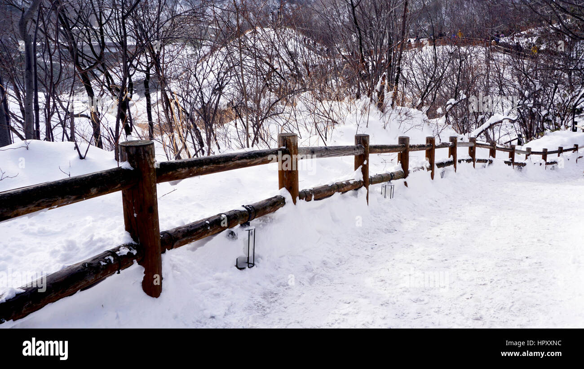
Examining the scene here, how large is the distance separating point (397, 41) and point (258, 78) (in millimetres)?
5891

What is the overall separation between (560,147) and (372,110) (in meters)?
9.10

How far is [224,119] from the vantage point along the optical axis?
10.0 m

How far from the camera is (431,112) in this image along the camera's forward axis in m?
17.7

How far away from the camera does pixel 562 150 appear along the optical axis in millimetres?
14602

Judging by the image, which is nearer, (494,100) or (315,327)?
(315,327)

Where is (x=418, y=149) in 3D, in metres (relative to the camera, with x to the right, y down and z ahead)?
(2.25, -0.62, 6.61)

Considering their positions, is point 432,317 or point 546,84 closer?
point 432,317

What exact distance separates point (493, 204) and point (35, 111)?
7.29 m

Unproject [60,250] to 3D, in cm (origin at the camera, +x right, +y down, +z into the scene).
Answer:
(-167, 48, 269)

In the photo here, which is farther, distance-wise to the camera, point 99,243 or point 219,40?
point 219,40

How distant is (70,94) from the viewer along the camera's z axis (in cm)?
558

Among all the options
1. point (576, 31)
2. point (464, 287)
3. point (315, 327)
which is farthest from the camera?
point (576, 31)

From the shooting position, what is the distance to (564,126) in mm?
19250

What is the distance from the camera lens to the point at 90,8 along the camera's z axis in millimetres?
5688

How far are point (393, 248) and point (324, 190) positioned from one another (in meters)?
1.05

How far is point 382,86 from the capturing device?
10805 millimetres

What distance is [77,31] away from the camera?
618cm

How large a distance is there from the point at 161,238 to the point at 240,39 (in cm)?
506

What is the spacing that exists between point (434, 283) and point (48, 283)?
274cm

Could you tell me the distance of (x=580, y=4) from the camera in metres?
8.81

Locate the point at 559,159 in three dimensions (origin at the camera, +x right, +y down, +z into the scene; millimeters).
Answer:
(10250, -945, 14242)

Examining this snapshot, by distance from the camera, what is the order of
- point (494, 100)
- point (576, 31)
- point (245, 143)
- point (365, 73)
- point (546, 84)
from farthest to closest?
point (494, 100)
point (546, 84)
point (576, 31)
point (365, 73)
point (245, 143)
